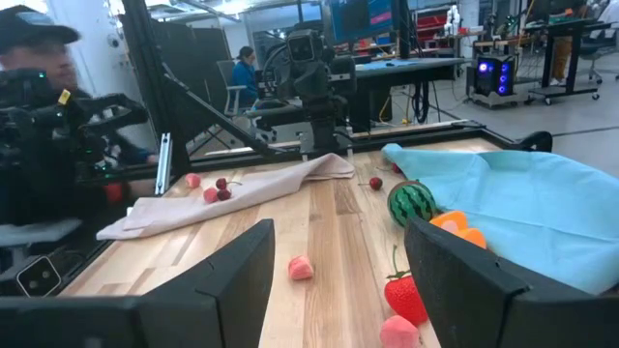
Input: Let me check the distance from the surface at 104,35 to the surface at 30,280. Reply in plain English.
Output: That's roughly 4.180 meters.
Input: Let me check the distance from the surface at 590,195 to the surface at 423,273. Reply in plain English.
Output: That's roughly 0.449 meters.
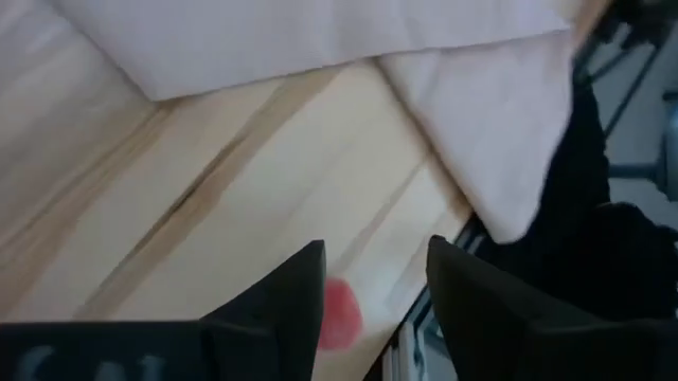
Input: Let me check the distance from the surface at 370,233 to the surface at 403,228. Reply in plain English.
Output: That's roughly 0.024 meters.
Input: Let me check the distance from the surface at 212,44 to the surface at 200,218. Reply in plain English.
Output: That's roughly 0.067 meters.
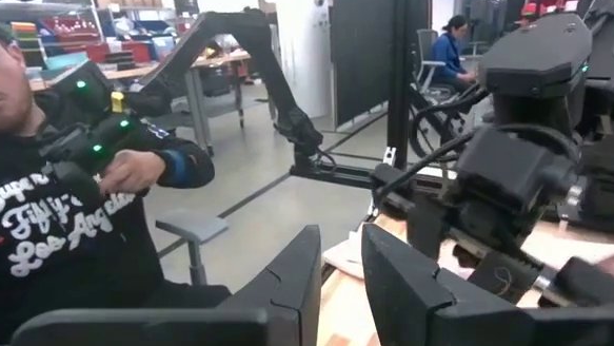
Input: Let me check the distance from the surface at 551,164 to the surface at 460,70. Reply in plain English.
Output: That's roughly 3.769 meters.
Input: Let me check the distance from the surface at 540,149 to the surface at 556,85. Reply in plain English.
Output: That's roughly 0.043 meters.
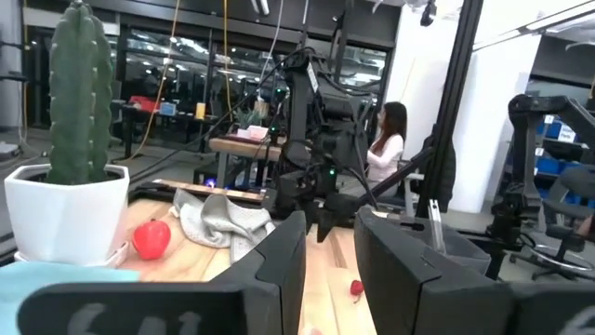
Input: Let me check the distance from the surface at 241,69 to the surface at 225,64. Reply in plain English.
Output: That's roughly 0.252 meters.
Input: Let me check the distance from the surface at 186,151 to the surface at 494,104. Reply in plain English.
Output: That's roughly 4.553 meters.
